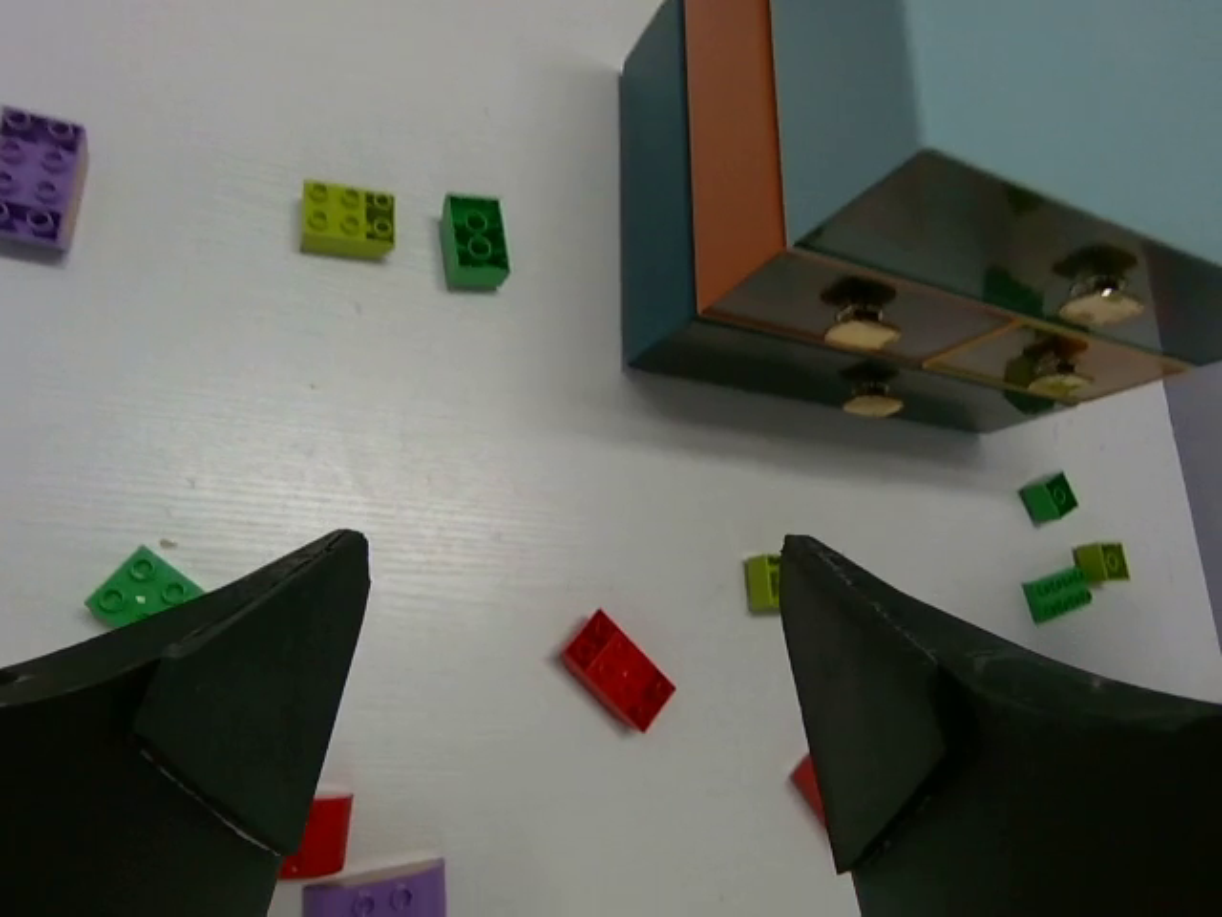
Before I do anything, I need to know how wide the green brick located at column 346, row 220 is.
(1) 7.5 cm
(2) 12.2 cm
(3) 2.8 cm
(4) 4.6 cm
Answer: (4)
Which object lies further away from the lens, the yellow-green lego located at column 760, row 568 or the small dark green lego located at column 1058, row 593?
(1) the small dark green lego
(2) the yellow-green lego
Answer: (1)
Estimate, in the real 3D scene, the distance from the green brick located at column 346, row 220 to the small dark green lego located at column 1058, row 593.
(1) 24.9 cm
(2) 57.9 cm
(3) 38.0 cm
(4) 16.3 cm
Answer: (2)
